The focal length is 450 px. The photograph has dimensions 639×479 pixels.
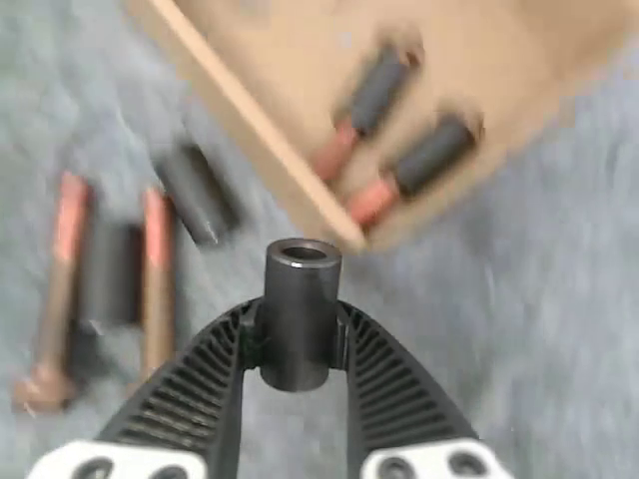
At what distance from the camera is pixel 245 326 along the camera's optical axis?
0.112m

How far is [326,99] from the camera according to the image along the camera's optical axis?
0.621 ft

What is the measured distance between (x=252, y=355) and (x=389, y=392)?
38mm

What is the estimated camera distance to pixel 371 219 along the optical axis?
0.168m

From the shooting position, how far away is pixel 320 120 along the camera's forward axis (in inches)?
7.35

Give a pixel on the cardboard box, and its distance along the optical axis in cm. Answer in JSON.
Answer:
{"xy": [249, 120], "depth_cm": 14.1}

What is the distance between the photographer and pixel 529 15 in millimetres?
209

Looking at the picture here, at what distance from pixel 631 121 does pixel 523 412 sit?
145mm

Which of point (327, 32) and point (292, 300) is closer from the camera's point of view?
point (292, 300)

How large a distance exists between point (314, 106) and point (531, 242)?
0.107 metres

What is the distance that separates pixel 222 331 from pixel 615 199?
7.30 inches

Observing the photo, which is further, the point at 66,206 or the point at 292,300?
the point at 66,206

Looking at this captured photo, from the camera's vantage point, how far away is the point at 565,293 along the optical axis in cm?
18.6

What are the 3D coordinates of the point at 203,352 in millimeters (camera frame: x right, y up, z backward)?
(-25, -26, -102)

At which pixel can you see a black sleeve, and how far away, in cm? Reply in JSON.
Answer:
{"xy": [300, 310], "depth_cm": 11.2}

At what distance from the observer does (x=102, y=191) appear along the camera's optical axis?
0.169 m

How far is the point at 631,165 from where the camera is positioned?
0.207m

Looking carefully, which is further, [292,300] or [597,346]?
[597,346]

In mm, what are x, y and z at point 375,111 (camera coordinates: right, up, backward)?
(23, 49, -176)
